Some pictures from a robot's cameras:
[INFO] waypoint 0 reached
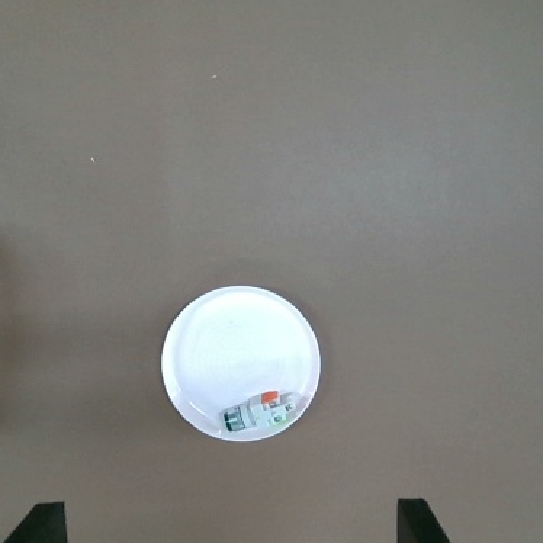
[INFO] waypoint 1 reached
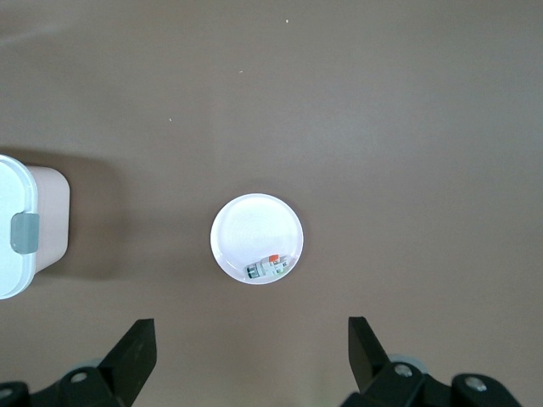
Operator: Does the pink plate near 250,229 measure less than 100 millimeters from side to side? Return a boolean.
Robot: false
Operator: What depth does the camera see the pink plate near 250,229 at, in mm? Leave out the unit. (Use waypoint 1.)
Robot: 666
